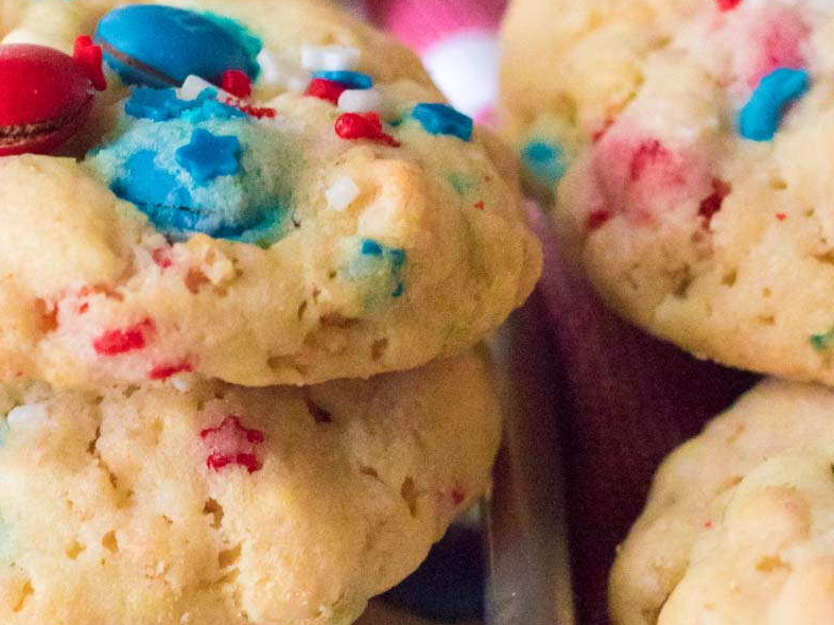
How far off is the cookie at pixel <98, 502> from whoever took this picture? 244mm
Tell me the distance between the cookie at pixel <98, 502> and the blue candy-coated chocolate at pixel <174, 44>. 41mm
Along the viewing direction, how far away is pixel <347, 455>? 253mm
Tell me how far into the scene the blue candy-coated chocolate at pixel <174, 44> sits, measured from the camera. 256mm
